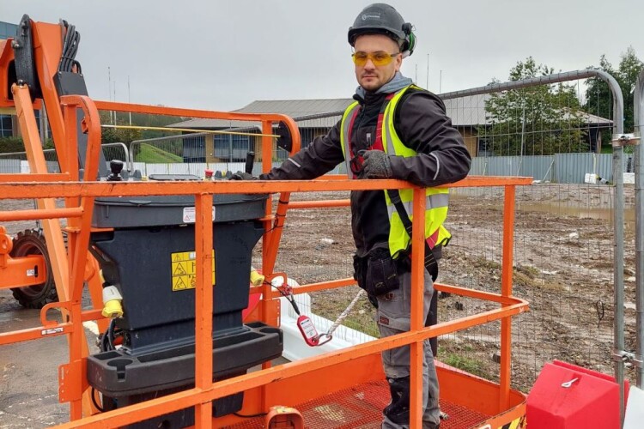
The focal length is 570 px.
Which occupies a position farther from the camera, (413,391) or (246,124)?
(246,124)

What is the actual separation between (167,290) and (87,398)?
98cm

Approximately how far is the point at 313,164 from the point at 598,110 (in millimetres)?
2331

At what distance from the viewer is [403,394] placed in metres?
2.67

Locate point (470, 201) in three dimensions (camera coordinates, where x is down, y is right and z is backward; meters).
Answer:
(-0.21, 2.37, -9.12)

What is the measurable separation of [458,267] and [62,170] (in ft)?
23.3

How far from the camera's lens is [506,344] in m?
3.21

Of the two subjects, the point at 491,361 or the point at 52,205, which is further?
the point at 491,361

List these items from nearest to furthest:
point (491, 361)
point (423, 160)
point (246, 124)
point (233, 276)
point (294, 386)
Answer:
1. point (423, 160)
2. point (233, 276)
3. point (294, 386)
4. point (491, 361)
5. point (246, 124)

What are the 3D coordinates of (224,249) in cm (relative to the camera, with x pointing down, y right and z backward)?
(17, -48, -281)

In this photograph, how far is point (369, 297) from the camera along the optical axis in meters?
2.78

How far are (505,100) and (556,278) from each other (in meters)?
5.07

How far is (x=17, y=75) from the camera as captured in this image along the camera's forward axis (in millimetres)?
4227

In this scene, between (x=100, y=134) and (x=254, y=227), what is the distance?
0.92 metres

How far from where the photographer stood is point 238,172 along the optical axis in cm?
304

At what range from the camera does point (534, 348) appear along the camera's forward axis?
572cm

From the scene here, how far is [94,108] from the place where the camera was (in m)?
2.40

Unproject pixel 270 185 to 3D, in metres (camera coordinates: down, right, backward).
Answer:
(-0.10, -0.18, -2.03)

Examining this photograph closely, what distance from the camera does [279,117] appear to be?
134 inches

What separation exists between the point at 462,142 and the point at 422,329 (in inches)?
33.0

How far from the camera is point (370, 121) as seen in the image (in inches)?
107

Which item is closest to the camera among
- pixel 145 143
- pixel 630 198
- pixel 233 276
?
pixel 233 276

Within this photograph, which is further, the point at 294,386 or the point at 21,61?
the point at 21,61
